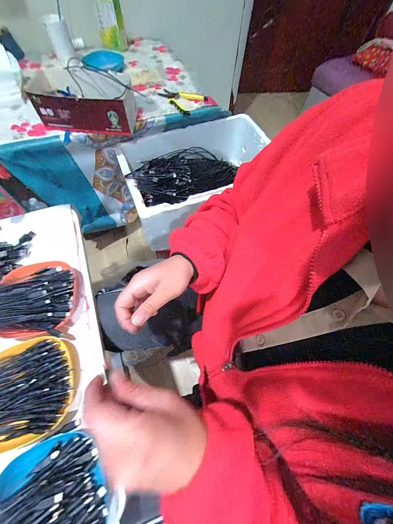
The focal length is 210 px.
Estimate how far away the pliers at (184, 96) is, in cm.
70.8
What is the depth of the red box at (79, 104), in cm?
58.0
